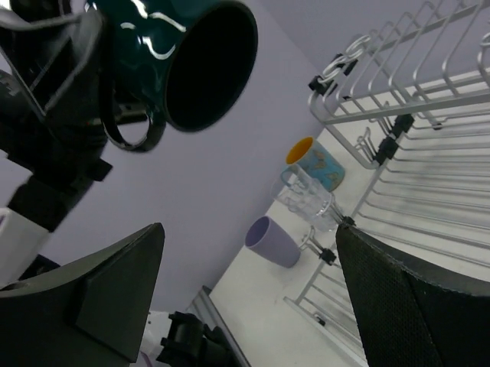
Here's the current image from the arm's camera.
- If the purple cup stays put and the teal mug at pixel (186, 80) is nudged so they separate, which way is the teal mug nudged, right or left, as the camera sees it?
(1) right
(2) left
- 2
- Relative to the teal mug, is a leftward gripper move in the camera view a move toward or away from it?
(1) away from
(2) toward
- 2
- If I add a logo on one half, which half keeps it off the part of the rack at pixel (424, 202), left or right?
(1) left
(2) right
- 1
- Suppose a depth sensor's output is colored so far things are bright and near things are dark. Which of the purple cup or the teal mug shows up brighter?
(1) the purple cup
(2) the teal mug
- 1
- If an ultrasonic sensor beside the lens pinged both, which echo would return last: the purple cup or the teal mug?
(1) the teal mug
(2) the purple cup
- 2
